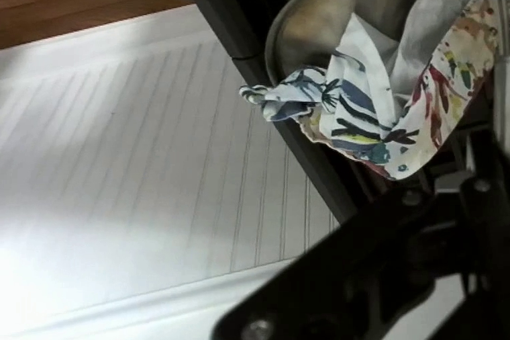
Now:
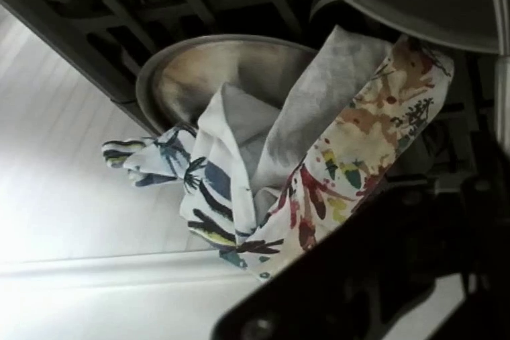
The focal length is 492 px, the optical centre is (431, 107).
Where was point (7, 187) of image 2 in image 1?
[23, 245]
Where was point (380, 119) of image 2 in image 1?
[483, 27]
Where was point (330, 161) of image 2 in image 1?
[451, 60]
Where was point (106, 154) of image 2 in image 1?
[245, 93]
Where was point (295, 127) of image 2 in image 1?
[419, 36]
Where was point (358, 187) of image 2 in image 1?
[469, 87]
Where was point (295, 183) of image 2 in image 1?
[427, 79]
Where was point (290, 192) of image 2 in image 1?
[423, 86]
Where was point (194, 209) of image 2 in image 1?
[338, 119]
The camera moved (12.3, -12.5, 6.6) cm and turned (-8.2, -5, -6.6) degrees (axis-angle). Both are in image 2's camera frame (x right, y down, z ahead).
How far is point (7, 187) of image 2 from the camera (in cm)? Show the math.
In image 1: (23, 245)
Lens distortion: small
With the camera's turn undone = (23, 245) rotated by (8.2, 5, 6.6) degrees = (90, 124)
Shift in x = 90 − 7 = 83 px
Pixels from centre = 90 − 431 = -341 px
Depth = (focal length × move right − pixels from centre × move ahead) ÷ shift = (492 × 12.3 − (-341) × 6.6) ÷ 83 = (6051.6 − (-2250.6)) ÷ 83 = 8302.2 ÷ 83 = 100.0 cm
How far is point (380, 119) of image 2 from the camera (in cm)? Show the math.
In image 1: (483, 27)
Lens distortion: small
With the camera's turn undone = (483, 27) rotated by (8.2, 5, 6.6) degrees = (543, -40)
Shift in x = 543 − 380 = 163 px
Pixels from centre = 543 − 431 = 112 px
Depth = (focal length × move right − pixels from centre × move ahead) ÷ shift = (492 × 12.3 − 112 × 6.6) ÷ 163 = (6051.6 − 739.2) ÷ 163 = 5312.4 ÷ 163 = 32.6 cm
